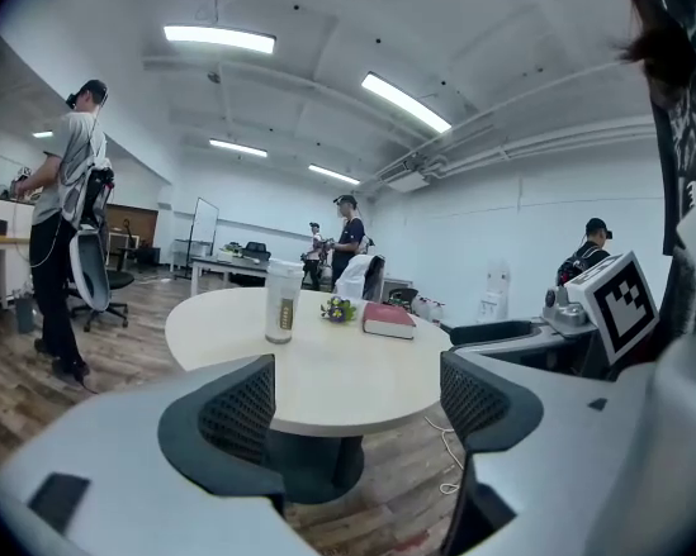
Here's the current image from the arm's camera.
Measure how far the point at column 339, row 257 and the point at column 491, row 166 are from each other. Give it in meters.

3.06

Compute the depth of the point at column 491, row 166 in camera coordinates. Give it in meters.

2.47

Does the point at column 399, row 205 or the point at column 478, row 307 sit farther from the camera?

point at column 399, row 205

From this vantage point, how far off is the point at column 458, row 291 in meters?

2.96

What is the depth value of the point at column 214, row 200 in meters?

4.19

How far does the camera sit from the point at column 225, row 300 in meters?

0.69

